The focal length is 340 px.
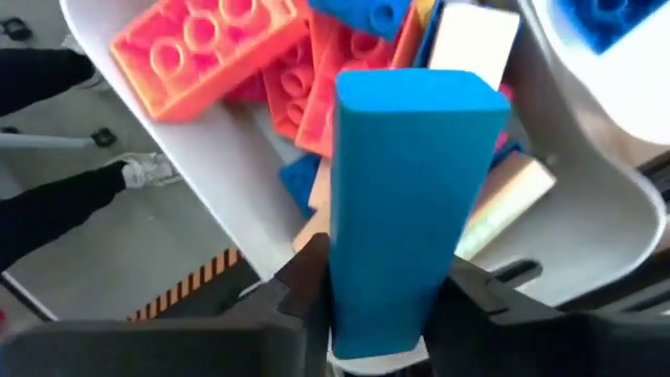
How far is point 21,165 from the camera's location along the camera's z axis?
3.897ft

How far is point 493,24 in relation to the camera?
0.112 metres

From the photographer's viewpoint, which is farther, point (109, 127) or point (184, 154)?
point (109, 127)

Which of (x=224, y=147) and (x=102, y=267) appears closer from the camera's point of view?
(x=224, y=147)

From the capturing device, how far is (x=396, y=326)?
0.086 metres

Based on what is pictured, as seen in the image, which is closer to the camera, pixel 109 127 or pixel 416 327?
pixel 416 327

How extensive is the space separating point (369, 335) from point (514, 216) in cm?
9.9

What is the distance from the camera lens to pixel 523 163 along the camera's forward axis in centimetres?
14.6

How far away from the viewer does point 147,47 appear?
0.121 m

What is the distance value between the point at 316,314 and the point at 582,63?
0.402ft

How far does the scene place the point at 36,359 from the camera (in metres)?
0.036

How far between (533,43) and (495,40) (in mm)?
22

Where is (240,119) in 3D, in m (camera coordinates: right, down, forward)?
(-0.050, -0.035, 0.169)

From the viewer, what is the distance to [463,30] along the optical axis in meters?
0.114

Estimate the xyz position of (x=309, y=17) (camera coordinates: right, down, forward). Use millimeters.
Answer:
(-11, -61, 119)

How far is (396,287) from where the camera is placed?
75 millimetres

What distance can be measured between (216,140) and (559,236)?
153mm

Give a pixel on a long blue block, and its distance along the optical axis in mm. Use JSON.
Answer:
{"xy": [412, 199], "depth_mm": 58}
